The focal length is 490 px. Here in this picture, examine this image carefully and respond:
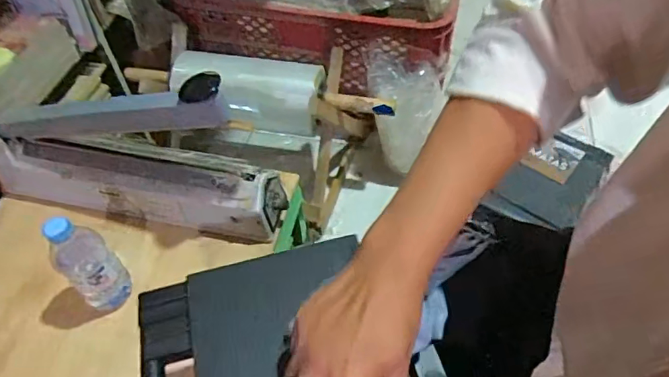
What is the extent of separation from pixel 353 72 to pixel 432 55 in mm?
178

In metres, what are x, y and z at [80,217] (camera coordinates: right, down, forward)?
(-0.343, 0.039, 0.664)

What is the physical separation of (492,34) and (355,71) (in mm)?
763

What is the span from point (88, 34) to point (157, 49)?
194 mm

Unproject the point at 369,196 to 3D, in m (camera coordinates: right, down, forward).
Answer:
(0.077, 0.017, 1.094)

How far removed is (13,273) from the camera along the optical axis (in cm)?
63.8

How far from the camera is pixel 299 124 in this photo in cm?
92.9

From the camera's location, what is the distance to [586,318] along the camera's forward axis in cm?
31.3

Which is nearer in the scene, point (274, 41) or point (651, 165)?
point (651, 165)

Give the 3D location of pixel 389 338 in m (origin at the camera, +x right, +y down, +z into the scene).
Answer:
(0.034, 0.094, 0.307)

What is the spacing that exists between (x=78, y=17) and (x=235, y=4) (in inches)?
13.23

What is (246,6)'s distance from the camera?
101.0 cm

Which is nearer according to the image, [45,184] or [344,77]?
[45,184]

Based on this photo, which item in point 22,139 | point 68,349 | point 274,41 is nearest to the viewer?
point 68,349

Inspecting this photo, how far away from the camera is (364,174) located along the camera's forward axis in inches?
44.37

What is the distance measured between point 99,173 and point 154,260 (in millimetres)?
129

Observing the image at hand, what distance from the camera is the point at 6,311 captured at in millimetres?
591

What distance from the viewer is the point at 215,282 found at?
42.6 cm

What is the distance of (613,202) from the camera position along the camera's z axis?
282mm

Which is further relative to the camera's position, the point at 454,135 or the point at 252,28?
the point at 252,28

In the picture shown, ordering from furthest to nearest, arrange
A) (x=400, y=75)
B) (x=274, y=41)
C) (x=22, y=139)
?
(x=274, y=41)
(x=400, y=75)
(x=22, y=139)

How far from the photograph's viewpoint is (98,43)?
2.734ft

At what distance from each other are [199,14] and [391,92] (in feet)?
1.408
